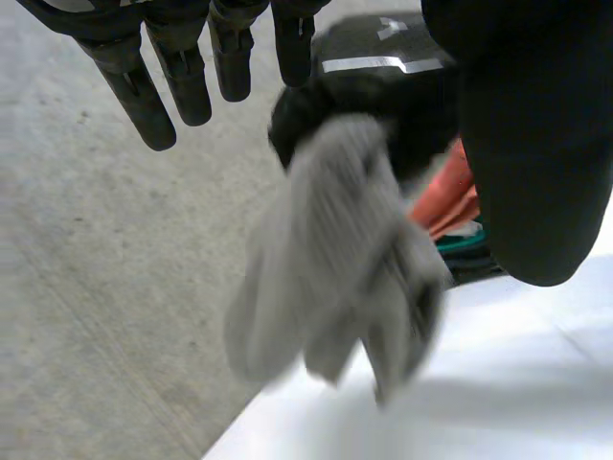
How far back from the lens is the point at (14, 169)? 0.551 m
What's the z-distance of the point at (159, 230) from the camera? 0.658 m
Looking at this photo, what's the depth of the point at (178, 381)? 0.614 m
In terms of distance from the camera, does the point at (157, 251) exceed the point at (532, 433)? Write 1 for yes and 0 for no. 1
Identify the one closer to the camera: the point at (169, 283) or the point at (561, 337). the point at (561, 337)
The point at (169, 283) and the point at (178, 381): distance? 0.163 m
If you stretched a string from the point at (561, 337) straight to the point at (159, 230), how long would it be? 0.600 m
